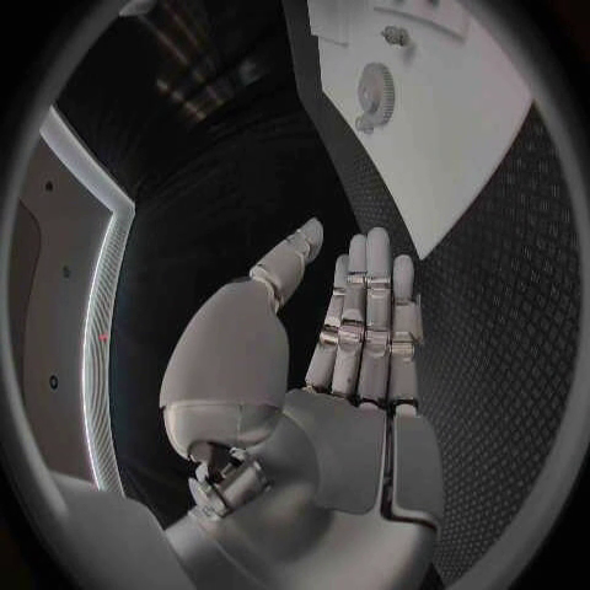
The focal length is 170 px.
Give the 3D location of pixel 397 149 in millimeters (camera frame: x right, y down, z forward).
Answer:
(114, -133, 144)

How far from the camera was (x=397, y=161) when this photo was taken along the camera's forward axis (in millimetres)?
152

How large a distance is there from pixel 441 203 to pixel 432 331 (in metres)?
0.119

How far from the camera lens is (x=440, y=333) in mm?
146

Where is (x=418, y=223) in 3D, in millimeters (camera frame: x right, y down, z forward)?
(134, -64, 151)

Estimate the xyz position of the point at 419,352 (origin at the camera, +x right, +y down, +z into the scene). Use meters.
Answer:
(0.171, 0.065, 0.193)

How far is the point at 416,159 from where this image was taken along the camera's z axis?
12.2 cm

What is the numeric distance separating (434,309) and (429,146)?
0.137 metres

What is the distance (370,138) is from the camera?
7.46 inches

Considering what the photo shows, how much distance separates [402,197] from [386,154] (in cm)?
5.1

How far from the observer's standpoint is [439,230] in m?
0.123

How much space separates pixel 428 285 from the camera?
15.9 cm

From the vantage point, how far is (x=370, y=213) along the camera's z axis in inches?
10.57

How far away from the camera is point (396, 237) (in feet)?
0.681

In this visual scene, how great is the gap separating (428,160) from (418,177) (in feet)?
0.073

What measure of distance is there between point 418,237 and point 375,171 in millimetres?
111

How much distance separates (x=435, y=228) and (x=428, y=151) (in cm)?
5.9

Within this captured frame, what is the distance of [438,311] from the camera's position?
0.482 feet
